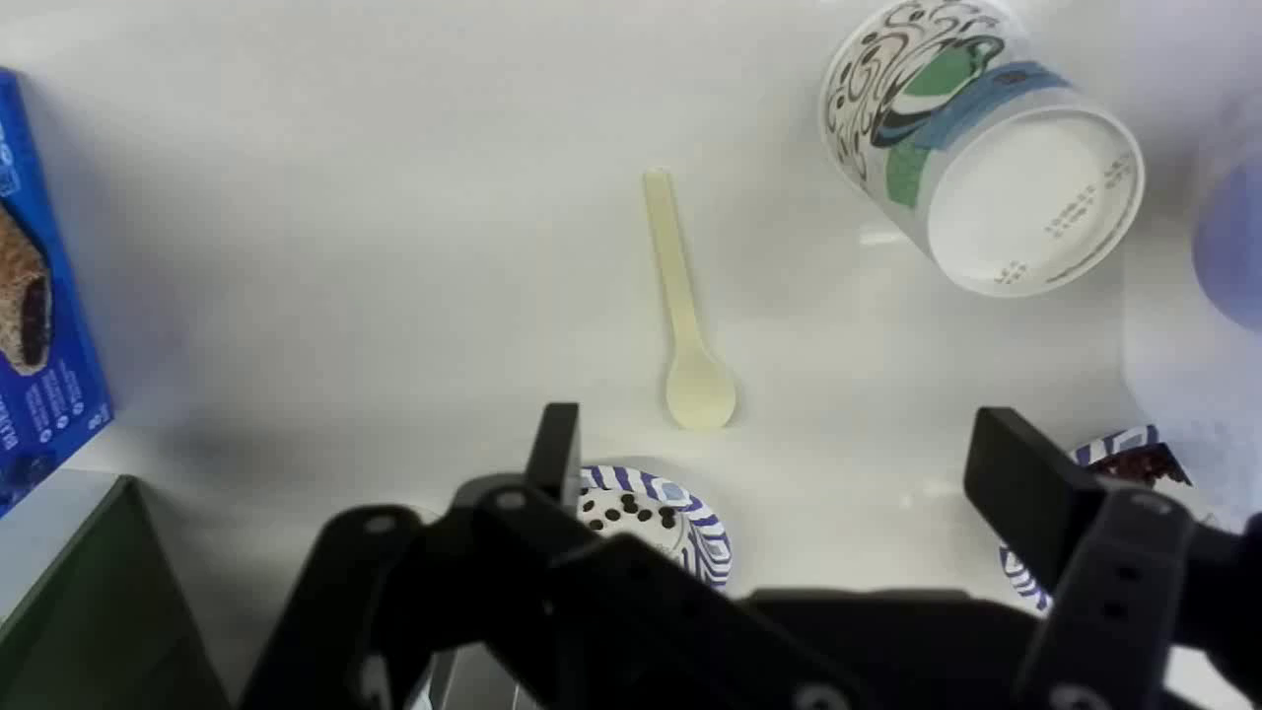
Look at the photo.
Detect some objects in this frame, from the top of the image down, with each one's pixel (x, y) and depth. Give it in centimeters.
- patterned paper cup: [1012, 179], 20.8 cm
- blue snack box: [54, 396], 37.6 cm
- blue and white bowl: [660, 511], 44.4 cm

